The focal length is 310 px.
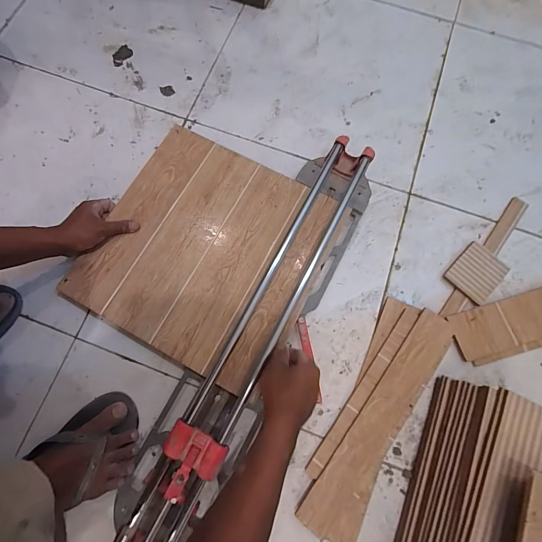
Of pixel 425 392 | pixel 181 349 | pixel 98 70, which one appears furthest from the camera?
pixel 98 70

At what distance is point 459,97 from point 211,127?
1.874ft

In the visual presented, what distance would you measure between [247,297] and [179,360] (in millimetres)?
157

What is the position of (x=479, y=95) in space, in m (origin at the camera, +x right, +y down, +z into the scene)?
(0.470, -0.403, 0.763)

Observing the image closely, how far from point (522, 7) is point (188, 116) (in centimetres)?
90.4

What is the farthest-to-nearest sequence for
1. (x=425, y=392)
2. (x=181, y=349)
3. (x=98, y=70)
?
(x=98, y=70) → (x=425, y=392) → (x=181, y=349)

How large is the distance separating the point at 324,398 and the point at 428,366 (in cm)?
18.1

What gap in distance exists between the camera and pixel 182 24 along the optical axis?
2.395 feet

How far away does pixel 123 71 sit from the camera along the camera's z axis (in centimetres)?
67.2

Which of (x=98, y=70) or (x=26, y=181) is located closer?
(x=26, y=181)

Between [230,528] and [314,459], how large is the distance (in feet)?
0.79

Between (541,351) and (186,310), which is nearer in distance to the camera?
(186,310)

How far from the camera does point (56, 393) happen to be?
1.620 feet

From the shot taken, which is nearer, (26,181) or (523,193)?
(26,181)

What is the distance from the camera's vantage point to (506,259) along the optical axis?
65.4 cm

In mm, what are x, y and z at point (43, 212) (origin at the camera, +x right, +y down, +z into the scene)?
(-451, -117, 575)

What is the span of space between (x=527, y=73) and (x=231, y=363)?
3.090 ft

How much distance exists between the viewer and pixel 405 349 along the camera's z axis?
0.56 m

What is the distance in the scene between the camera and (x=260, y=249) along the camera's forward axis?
57.3cm

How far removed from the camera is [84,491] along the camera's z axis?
43.9cm

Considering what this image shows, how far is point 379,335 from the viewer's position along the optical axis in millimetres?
584

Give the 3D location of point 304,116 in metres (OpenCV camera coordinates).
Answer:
(0.068, -0.342, 0.699)

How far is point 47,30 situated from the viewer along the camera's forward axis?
26.61 inches
